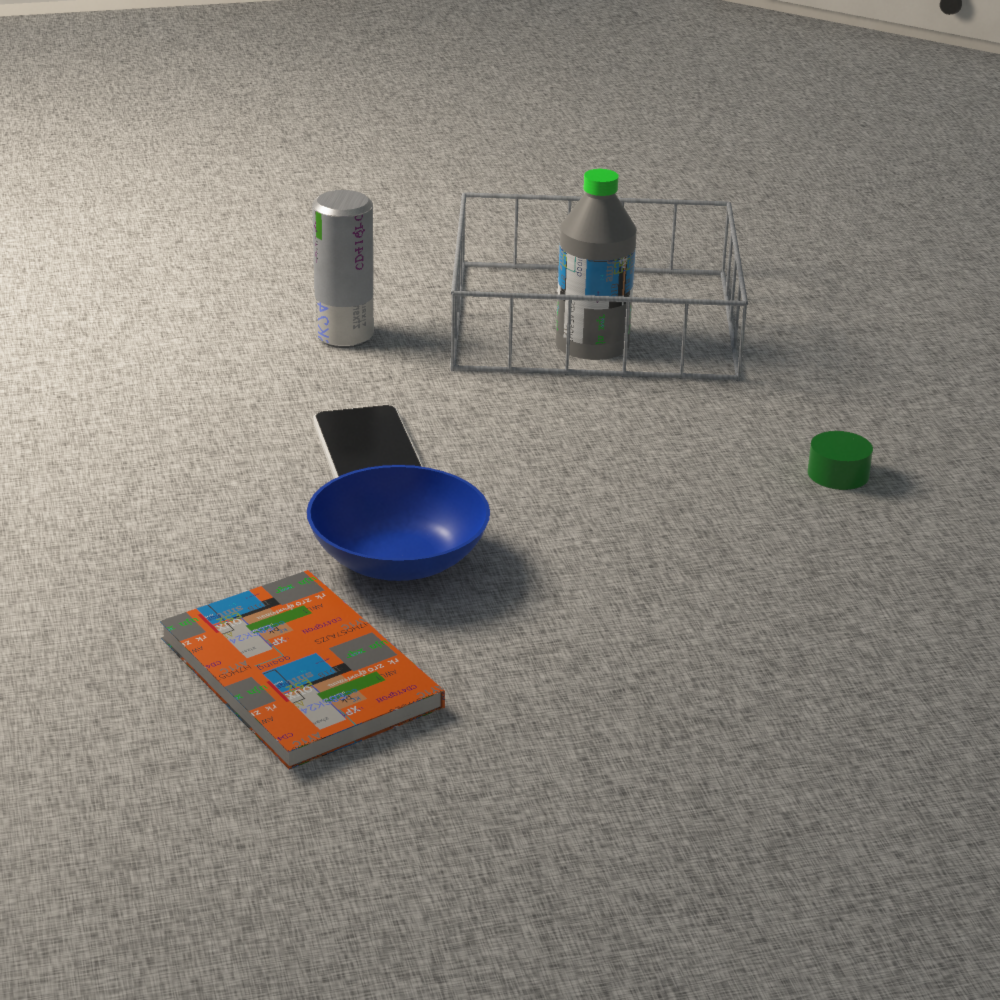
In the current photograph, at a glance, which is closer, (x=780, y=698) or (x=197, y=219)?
(x=780, y=698)

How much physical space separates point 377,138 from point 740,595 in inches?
37.69

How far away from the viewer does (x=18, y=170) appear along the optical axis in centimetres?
223.1

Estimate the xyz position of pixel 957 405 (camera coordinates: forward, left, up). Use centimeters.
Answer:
(183.0, -39.8, 8.2)

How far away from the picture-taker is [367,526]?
1.62 m

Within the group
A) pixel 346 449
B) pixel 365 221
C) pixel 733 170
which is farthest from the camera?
pixel 733 170

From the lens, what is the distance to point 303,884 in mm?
1279

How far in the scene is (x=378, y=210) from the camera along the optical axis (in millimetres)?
2164

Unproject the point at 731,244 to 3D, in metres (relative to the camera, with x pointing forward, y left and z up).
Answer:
(1.970, -0.217, 0.239)

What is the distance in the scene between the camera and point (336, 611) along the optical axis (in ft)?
4.94

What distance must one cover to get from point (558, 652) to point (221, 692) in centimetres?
24.0

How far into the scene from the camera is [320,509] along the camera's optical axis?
5.233 ft

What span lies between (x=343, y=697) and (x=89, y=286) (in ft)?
2.37

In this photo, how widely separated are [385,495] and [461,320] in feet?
1.18

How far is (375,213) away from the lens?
84.91 inches

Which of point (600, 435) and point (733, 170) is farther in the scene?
point (733, 170)

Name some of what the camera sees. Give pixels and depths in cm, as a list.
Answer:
- bottle [596, 270]: 184.2 cm
- bowl [398, 520]: 162.9 cm

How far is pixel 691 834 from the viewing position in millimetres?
1328
